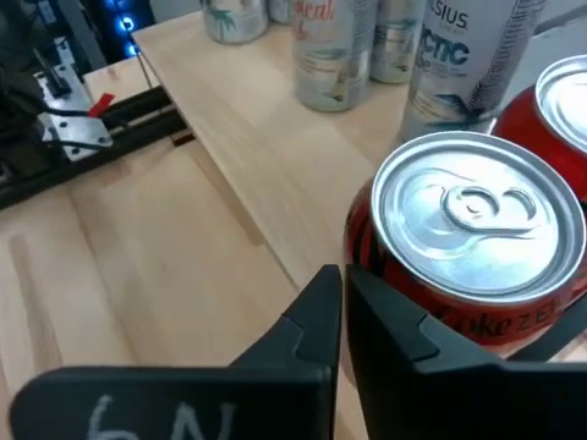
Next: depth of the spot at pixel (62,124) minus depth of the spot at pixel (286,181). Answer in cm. About 21 cm.
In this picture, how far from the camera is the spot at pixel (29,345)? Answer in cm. About 36 cm.
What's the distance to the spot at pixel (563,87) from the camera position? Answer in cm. About 12 cm.
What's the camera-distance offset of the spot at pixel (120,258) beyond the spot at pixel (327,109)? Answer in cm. About 11 cm.
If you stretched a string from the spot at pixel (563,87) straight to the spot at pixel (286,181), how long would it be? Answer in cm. About 17 cm.
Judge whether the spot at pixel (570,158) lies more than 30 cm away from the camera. No.
